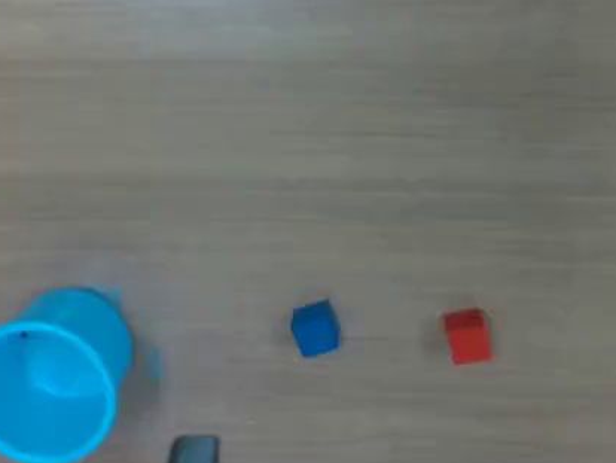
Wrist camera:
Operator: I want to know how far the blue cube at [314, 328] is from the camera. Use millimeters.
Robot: 596
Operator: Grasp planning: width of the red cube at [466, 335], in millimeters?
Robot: 26
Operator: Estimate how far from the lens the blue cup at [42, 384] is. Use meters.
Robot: 0.643
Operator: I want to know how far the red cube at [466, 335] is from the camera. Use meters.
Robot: 0.588
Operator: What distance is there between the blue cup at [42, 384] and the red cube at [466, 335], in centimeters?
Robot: 29.7
